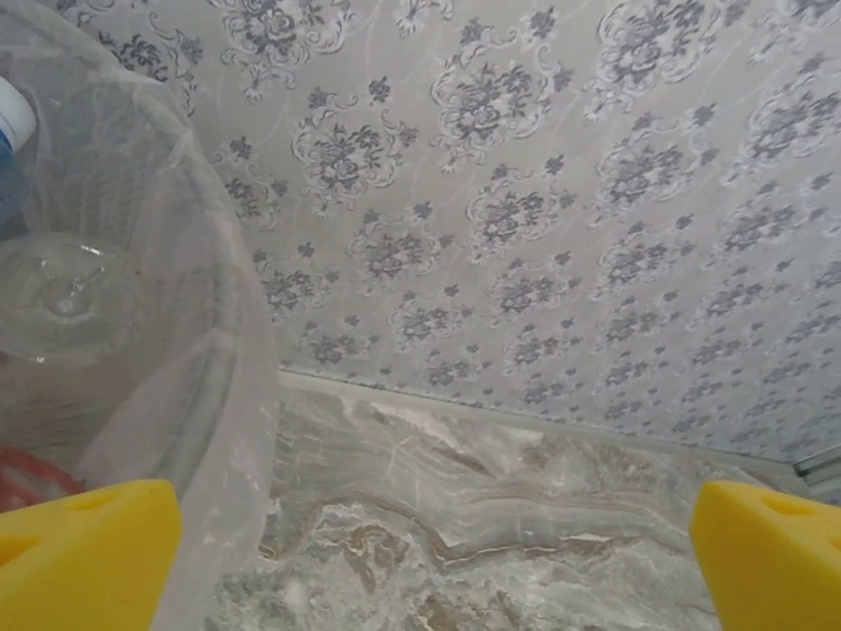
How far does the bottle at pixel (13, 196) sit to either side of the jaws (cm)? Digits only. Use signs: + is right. -16.5
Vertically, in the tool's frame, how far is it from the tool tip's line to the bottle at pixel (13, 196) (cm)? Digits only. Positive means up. 2.8
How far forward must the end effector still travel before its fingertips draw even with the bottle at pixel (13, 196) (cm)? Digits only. 13.0
